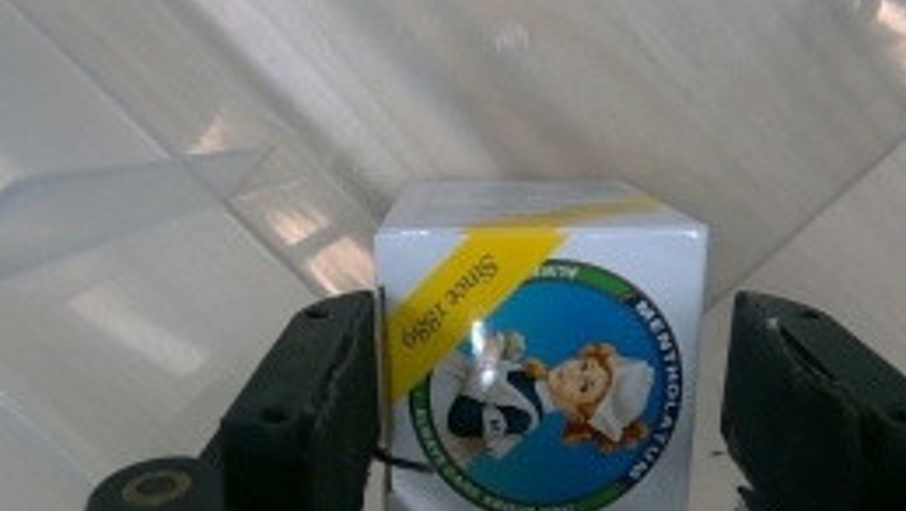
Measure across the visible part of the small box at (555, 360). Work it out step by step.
Actual size: about 3.6 cm
Endpoints: (383, 360), (694, 360)
Size in pixels = 694 - 383 = 311 px
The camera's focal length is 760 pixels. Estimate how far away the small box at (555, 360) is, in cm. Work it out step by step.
Distance from the camera = focal length * actual size / size in pixels = 760 * 3.6 / 311 = 8.8 cm
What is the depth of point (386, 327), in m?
0.087
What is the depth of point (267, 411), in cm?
7.1
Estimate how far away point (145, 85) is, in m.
0.158
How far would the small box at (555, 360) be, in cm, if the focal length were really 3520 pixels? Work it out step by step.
Distance from the camera = focal length * actual size / size in pixels = 3520 * 3.6 / 311 = 40.7 cm
